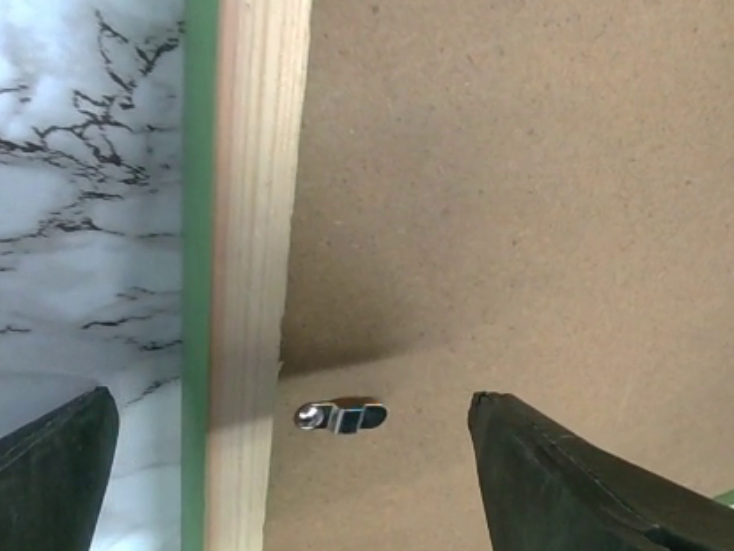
What distance separates the small metal clip from the camera, in millimetres? Tell me briefly.
About 176mm from the camera.
Operator check: the small metal clip left or right of TCP? Answer in a sentence.
The answer is right.
